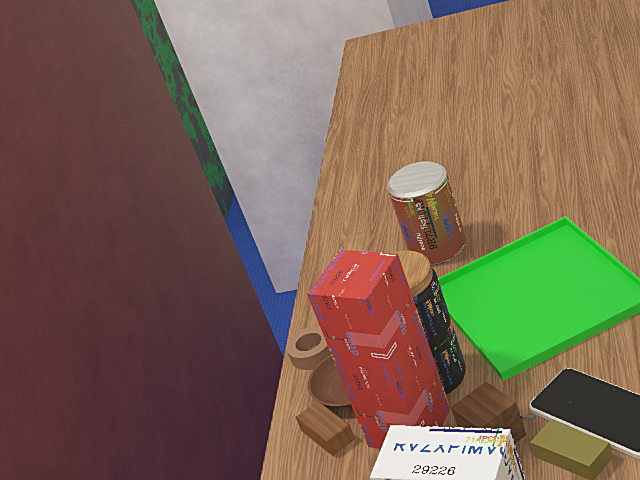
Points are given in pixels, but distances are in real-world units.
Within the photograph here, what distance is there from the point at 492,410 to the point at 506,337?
0.164m

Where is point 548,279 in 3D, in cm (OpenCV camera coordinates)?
(26.3, 4.5, 136.2)

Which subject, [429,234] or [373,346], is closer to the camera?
[373,346]

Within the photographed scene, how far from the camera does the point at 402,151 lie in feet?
5.604

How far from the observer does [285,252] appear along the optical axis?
9.456ft

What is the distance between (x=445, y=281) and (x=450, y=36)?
676 millimetres

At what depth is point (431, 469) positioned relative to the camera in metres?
1.077

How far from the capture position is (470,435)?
1.097 metres

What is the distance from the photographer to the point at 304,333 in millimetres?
1395

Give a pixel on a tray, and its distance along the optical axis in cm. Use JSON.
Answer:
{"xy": [539, 296], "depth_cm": 134.3}

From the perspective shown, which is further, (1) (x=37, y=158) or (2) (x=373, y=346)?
(1) (x=37, y=158)

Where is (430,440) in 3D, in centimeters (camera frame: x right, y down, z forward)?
(10.3, 18.8, 110.7)

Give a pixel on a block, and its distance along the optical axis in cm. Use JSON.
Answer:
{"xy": [571, 450], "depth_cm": 111.6}

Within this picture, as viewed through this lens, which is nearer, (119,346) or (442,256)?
(442,256)

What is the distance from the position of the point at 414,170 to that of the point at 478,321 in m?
0.212

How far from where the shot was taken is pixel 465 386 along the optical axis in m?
1.264

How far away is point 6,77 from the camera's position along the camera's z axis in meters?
1.614

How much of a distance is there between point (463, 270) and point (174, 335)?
2.388 ft

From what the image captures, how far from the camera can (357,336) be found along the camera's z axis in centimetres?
112.7
